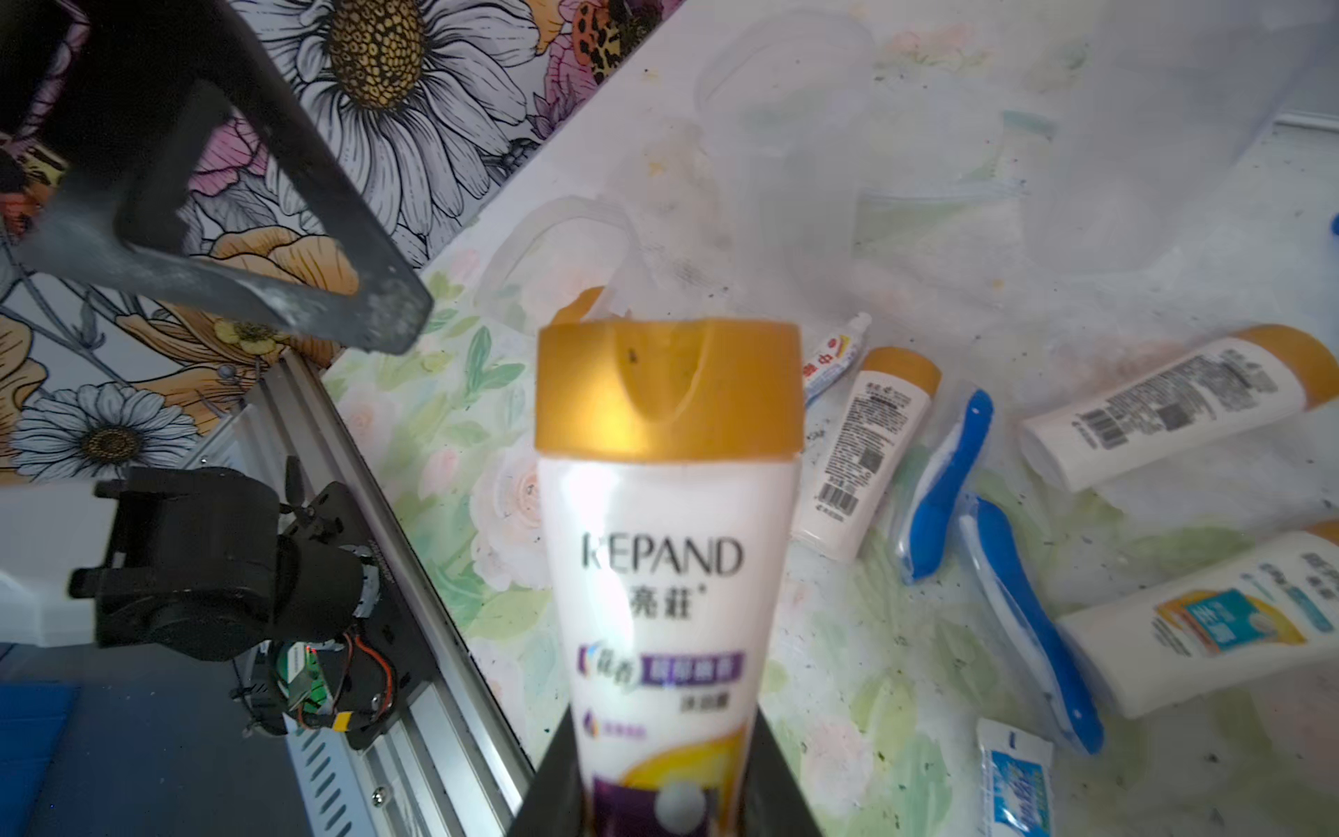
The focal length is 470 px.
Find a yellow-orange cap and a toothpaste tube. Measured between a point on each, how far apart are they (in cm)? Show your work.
Yellow-orange cap: at (690, 390), depth ~ 6.2 cm
Toothpaste tube: at (1015, 754), depth ~ 20.4 cm
Offset across the image ~ 20.3 cm
Depth offset = 20.4 - 6.2 = 14.2 cm
Distance = sqrt(offset across the image**2 + depth offset**2) = sqrt(20.3**2 + 14.2**2) = 24.8 cm
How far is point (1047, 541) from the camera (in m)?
0.228
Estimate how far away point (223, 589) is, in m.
0.234
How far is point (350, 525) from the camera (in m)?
0.366
